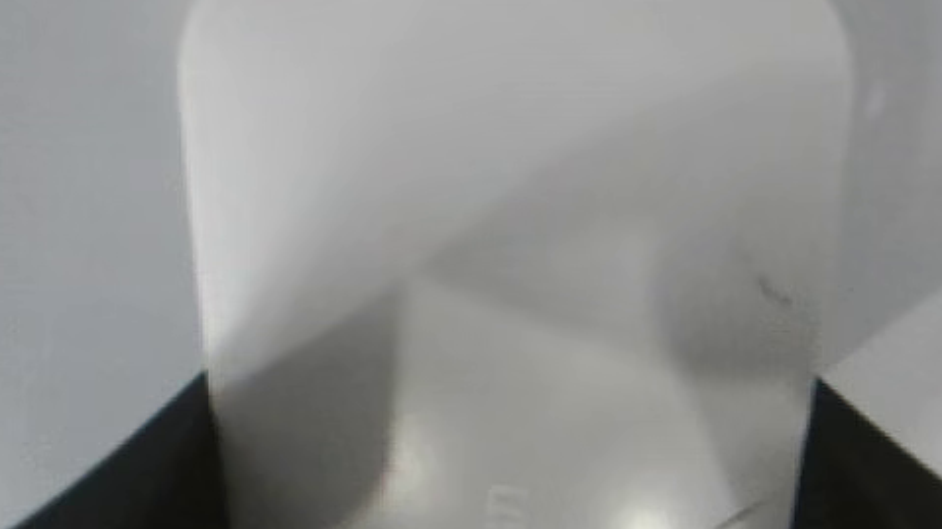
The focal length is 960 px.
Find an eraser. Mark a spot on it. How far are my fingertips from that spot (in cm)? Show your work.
Where the fingertips would meet: pixel (502, 420), depth ~ 12.1 cm
Eraser: pixel (508, 235), depth ~ 9.0 cm
Forward = object depth - fingertip depth = 9.0 - 12.1 = -3.1 cm
Right of the fingertips ~ 0.1 cm
Down from the fingertips ~ -2.4 cm
Total distance = sqrt(forward**2 + right**2 + down**2) = sqrt((-3.1)**2 + 0.1**2 + (-2.4)**2) = 3.9 cm
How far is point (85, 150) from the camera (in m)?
0.12
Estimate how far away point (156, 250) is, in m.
0.12
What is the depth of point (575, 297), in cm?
9.2
